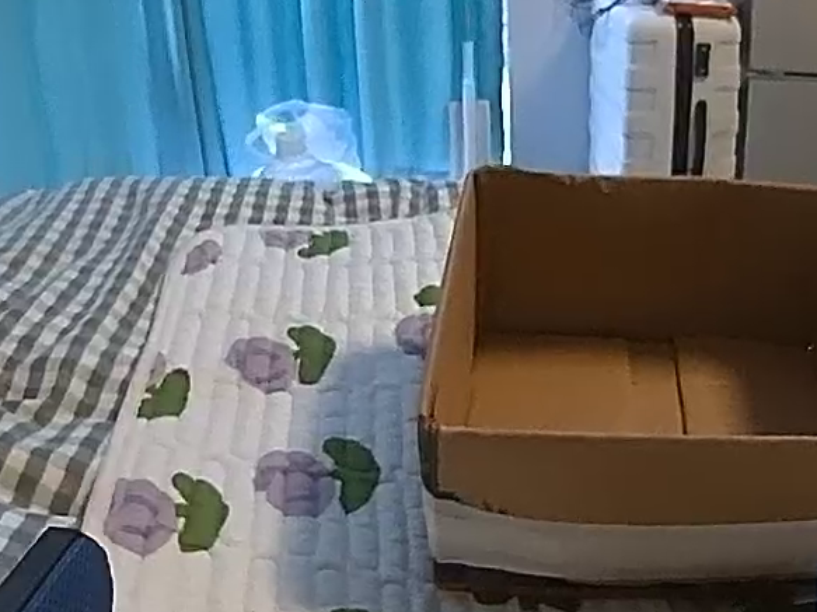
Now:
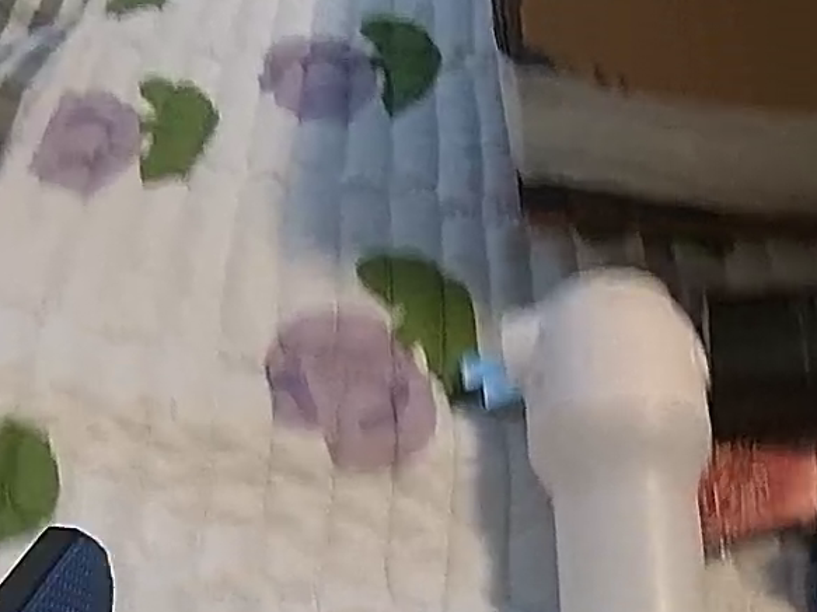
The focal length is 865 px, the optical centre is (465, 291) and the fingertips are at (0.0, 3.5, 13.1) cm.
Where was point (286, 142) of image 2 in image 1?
[276, 532]
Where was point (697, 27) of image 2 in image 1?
[555, 477]
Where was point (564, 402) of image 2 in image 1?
out of view
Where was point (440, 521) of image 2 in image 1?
out of view
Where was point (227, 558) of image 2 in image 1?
out of view
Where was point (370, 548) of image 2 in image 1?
out of view
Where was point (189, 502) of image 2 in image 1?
out of view
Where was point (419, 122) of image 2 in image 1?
[366, 521]
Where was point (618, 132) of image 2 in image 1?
[502, 537]
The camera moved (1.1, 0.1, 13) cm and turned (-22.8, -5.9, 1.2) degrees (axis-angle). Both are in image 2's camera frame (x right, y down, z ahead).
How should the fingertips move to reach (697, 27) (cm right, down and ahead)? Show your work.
Match in image 1: (555, 477)
Lens distortion: too large to triangulate
Depth ≈ 17.2 cm
Right of the camera ≈ 4.9 cm
Down from the camera ≈ -5.6 cm
Offset = (right, down, depth) - fingertips = (4.9, -5.6, 17.2) - (0.0, 3.5, 13.1) = (4.9, -9.1, 4.1) cm
If I closed now, would that point be between the fingertips? no
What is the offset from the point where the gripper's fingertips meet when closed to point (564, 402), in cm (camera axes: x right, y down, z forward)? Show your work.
Match in image 1: out of view, so can't triangulate
Depth ≈ 19.0 cm
Right of the camera = (x - centre x) × depth / focal length = (564 - 465) × 19.0 / 865 = 2.2 cm
Down from the camera = (y - centre y) × depth / focal length = (402 - 291) × 19.0 / 865 = 2.4 cm
Offset = (right, down, depth) - fingertips = (2.2, 2.4, 19.0) - (0.0, 3.5, 13.1) = (2.2, -1.1, 5.9) cm
If I closed now, would that point be between the fingertips? no
